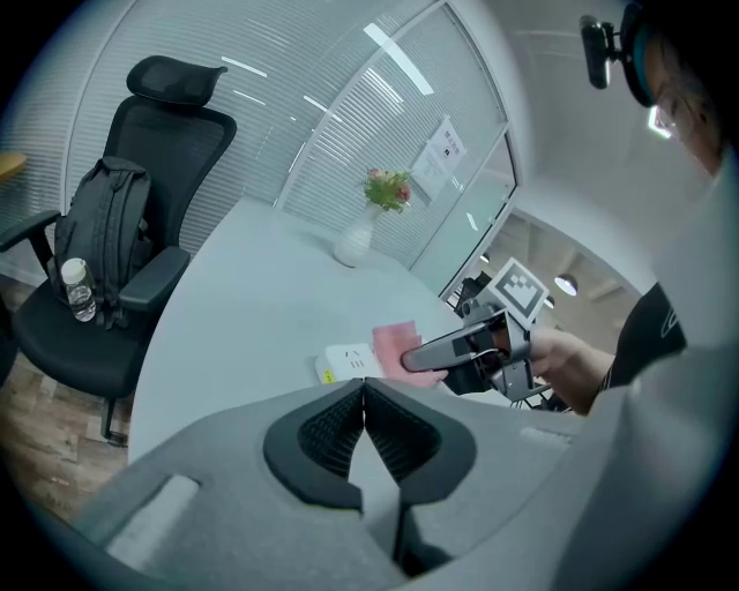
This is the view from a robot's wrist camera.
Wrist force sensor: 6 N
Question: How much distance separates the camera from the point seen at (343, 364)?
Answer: 175 millimetres

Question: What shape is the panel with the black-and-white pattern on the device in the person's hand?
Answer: The patterned panel is square.

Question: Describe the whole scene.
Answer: A fisheye view shows a light-coloured table in an office with glass walls and blinds, with a black mesh chair holding a backpack beside it. On the table are a vase of flowers, a white object with slots in it and a pink cloth. At the right, a person wearing glasses and head-mounted gear holds a gripper device with a square black-and-white marker on it.

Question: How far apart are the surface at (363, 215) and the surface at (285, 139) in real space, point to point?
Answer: 533 millimetres

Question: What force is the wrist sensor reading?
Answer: 6 N

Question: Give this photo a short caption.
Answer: Handheld gripper at an office table

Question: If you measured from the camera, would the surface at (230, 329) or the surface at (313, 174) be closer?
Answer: the surface at (230, 329)

